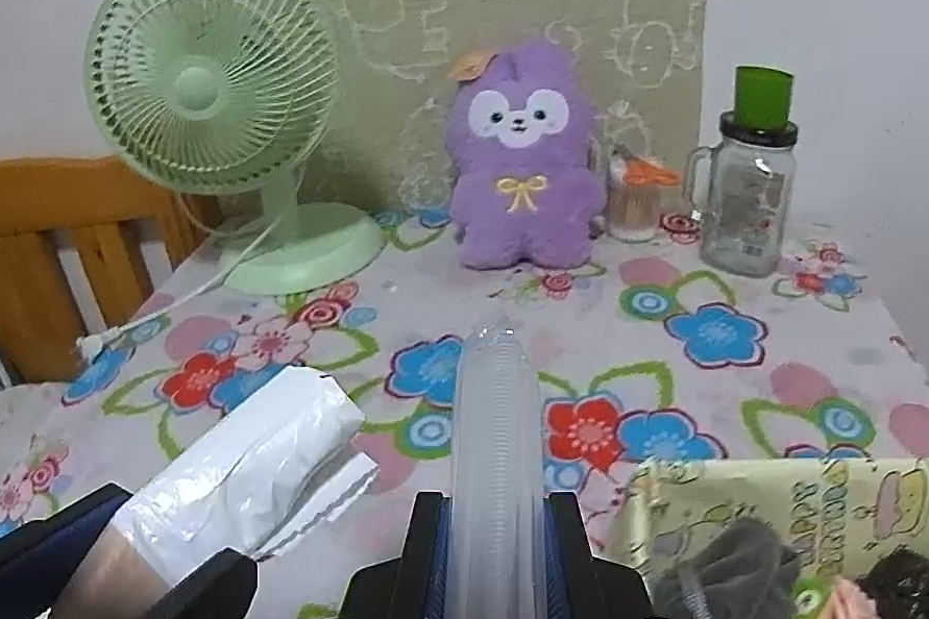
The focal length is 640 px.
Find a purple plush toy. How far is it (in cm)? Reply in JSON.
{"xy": [529, 194], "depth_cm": 55.3}
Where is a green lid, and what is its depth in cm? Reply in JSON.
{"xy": [760, 91], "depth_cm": 47.3}
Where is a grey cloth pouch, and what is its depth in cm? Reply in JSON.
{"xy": [732, 594], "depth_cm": 21.4}
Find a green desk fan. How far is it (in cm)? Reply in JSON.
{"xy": [211, 53], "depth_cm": 40.6}
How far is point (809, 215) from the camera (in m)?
0.667
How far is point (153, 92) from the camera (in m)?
0.418
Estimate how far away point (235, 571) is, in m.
0.121
